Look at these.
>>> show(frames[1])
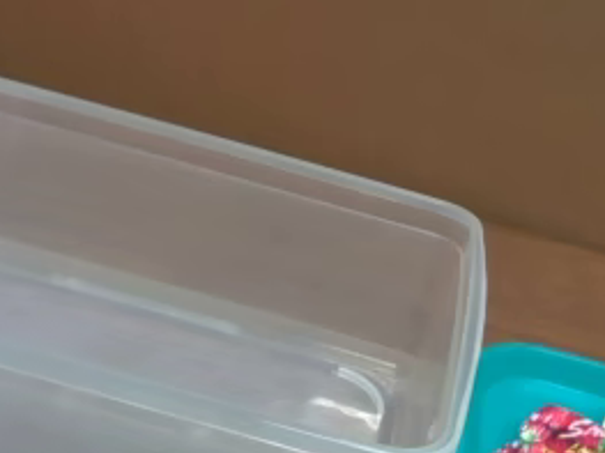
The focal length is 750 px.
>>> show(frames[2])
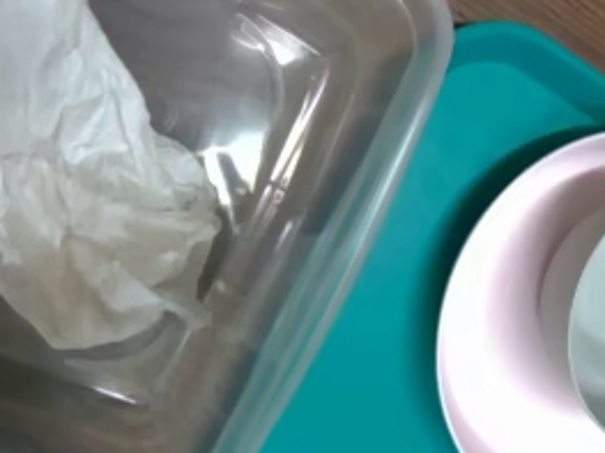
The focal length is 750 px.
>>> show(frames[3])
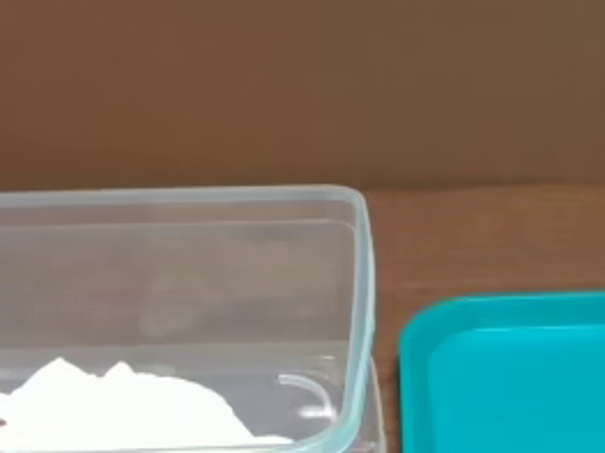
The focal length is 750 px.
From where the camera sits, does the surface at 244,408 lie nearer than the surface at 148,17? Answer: yes
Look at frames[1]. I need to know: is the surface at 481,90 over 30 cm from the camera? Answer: yes
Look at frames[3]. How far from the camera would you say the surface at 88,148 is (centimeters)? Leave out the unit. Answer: 63.3
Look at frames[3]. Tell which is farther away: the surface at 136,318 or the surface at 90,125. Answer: surface at 90,125
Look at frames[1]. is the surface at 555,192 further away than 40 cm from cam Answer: yes
